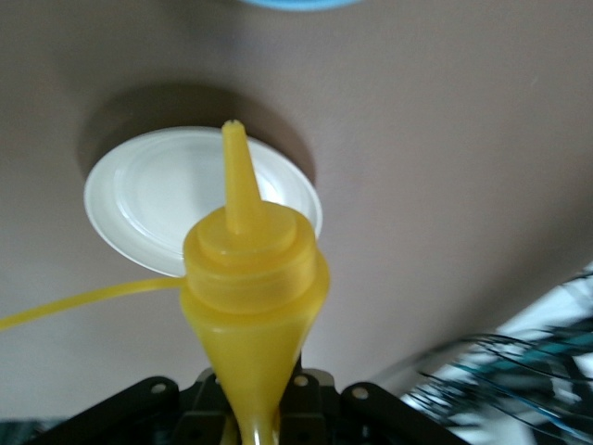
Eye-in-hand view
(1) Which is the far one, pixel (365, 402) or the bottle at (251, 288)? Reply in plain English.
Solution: Given pixel (365, 402) and the bottle at (251, 288), the farther one from the lens is pixel (365, 402).
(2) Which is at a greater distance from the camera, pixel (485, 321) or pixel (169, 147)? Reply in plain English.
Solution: Of pixel (485, 321) and pixel (169, 147), the more remote from the camera is pixel (485, 321).
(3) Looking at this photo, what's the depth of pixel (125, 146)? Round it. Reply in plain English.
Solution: The camera's distance to pixel (125, 146) comes out to 25 centimeters.
